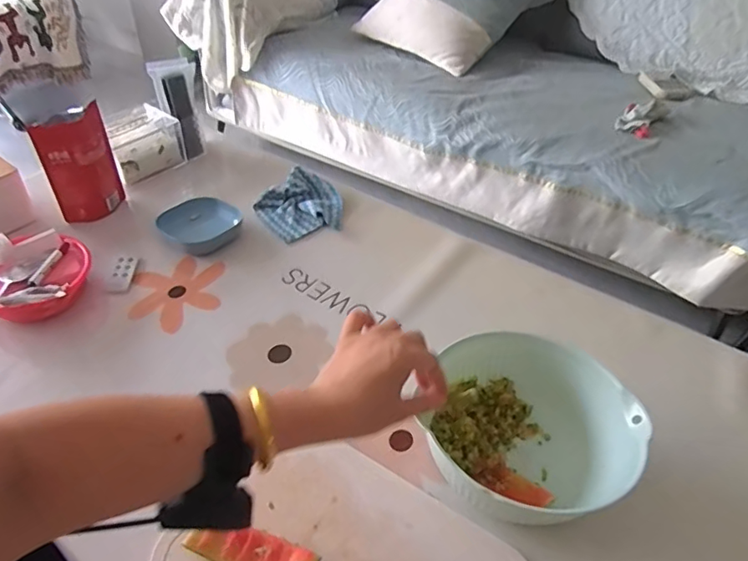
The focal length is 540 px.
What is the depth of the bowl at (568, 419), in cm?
60.8
